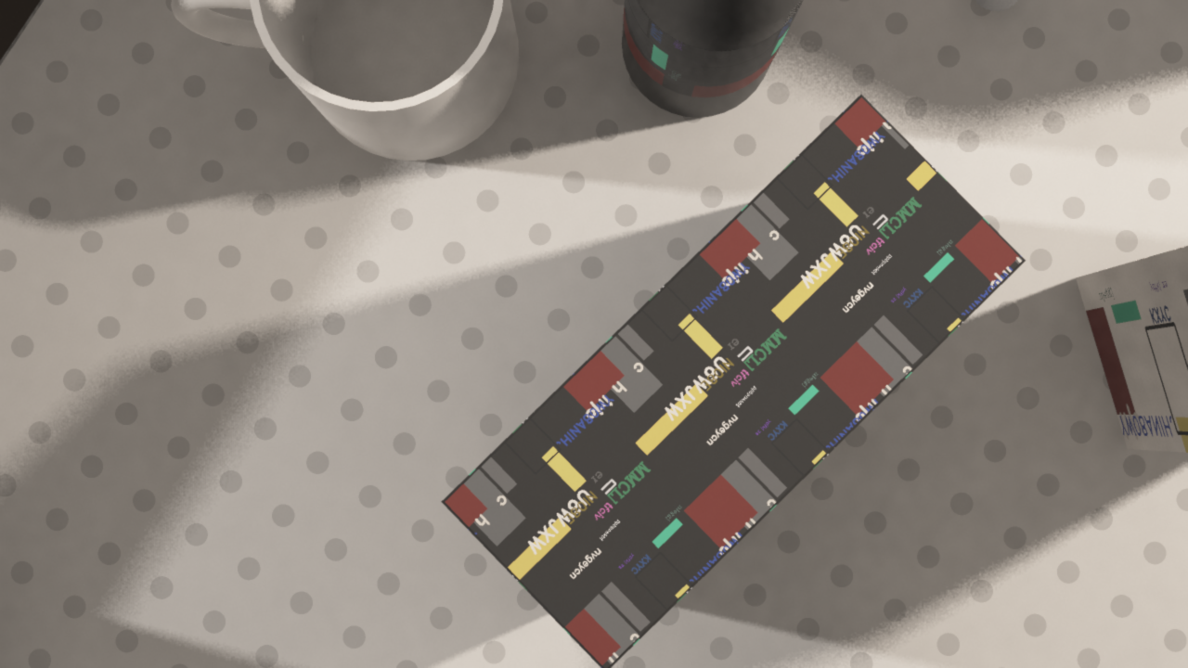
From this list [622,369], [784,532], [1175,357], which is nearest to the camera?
[622,369]

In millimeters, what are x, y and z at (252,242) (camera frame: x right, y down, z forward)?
(-134, -36, 624)

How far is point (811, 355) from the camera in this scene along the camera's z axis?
422 mm

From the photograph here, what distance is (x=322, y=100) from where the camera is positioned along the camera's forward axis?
527 millimetres

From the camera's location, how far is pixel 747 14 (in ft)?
1.573

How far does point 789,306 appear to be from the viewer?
423mm

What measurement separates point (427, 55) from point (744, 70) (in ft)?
0.460

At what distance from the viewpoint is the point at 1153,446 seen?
0.589 metres

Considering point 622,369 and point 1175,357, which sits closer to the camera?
point 622,369

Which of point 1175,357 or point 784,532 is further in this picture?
point 784,532

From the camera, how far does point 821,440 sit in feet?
1.382

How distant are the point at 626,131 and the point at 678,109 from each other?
0.024 metres

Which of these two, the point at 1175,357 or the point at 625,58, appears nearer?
the point at 1175,357

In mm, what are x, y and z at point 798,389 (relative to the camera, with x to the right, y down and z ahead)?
(55, 15, 422)

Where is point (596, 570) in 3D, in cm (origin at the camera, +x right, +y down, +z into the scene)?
(0.1, 6.3, 42.0)

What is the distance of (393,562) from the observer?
0.617 m

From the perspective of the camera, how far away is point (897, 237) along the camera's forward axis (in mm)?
424

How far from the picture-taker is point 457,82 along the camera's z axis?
52.4 cm

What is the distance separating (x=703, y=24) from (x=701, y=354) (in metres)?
0.119

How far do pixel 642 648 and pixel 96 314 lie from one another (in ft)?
0.823

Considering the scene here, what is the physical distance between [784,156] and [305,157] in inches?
7.45

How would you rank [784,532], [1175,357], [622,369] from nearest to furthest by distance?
[622,369], [1175,357], [784,532]

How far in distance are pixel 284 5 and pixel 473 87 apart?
0.261 feet
